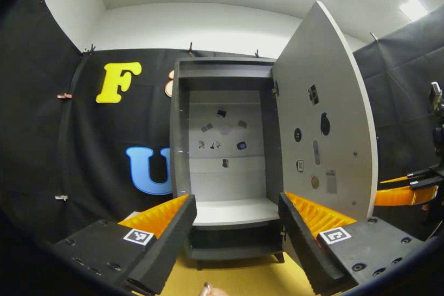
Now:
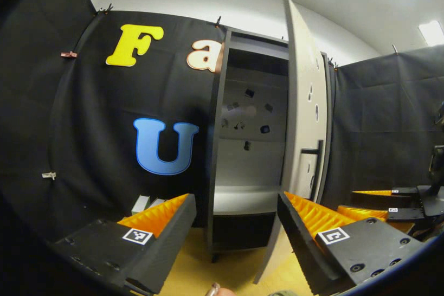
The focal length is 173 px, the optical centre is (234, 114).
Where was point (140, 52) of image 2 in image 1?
[124, 88]
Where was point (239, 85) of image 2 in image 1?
[211, 107]
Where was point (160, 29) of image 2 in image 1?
[137, 64]
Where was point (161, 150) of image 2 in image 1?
[152, 173]
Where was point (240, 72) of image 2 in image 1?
[211, 94]
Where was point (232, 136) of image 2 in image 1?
[209, 155]
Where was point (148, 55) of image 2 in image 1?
[131, 90]
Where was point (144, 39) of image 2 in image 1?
[125, 76]
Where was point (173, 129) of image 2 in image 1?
[160, 154]
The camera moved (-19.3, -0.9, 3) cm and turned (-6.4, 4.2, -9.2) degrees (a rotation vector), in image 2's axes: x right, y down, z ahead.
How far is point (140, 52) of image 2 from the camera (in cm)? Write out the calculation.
In image 1: (124, 88)
Lens distortion: too large to triangulate
Depth by eye ≈ 80.7 cm
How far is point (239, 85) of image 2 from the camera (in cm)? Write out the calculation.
In image 1: (211, 107)
Lens distortion: too large to triangulate
Depth by eye ≈ 78.9 cm
